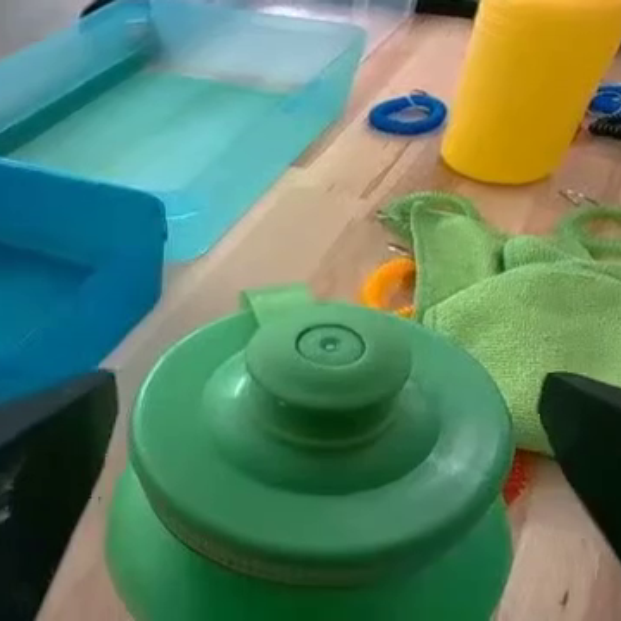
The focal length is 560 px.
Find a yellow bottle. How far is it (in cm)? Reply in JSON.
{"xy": [545, 42], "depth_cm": 33.5}
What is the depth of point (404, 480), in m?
0.095
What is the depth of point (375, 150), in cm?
45.7
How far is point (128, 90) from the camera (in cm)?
53.5
